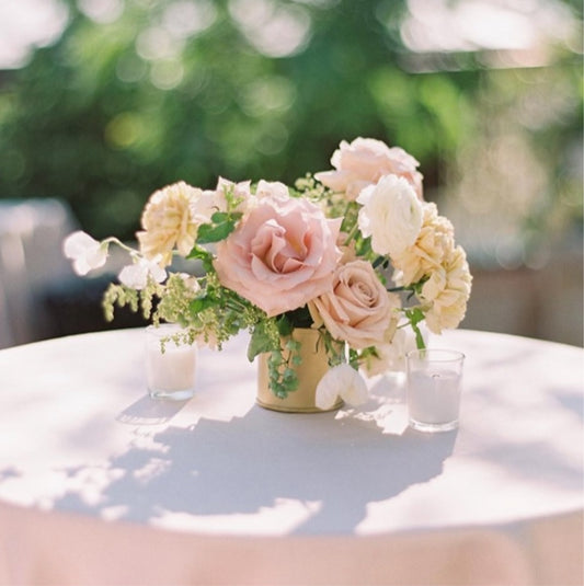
longest dimension the floral centerpiece at pixel 297,266
A. 0.6 feet B. 1.1 feet C. 0.3 feet D. 1.9 feet
-> B
Is the breadth of the pink rose at pixel 279,254 smaller than 0.1 feet?
A. No B. Yes
-> A
To grasp the gold vase at pixel 304,375, what opening width is needed?
A. 0.3 feet B. 0.5 feet
-> A
What would the lit candle at pixel 169,364 measure tip to tip?
-> 0.2 feet
For a 0.25 feet opening, is the lit candle at pixel 169,364 narrow enough?
A. No B. Yes
-> B
What's the z-distance of the gold vase at pixel 304,375 from the camera?
A. 4.1 feet B. 6.2 feet C. 2.7 feet
-> A
how long is the glass votive holder at pixel 434,389 actually, not in the image
A. 0.2 feet B. 0.3 feet C. 0.7 feet D. 0.5 feet
-> A
